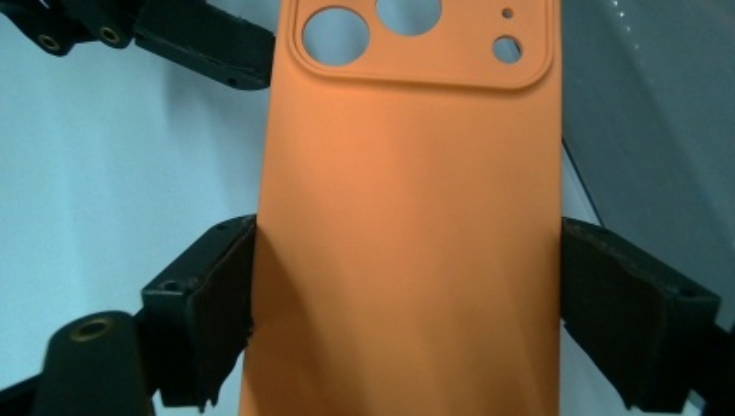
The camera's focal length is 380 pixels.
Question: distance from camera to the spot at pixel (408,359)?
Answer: approx. 7.8 centimetres

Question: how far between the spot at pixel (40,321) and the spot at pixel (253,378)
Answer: approx. 12.0 centimetres

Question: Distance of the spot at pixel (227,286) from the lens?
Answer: approx. 7.0 centimetres

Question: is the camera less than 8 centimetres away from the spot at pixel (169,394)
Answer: yep

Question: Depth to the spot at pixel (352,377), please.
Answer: approx. 7.8 centimetres

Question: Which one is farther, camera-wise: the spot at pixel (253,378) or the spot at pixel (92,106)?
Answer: the spot at pixel (92,106)

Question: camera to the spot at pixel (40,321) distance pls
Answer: approx. 14.4 centimetres

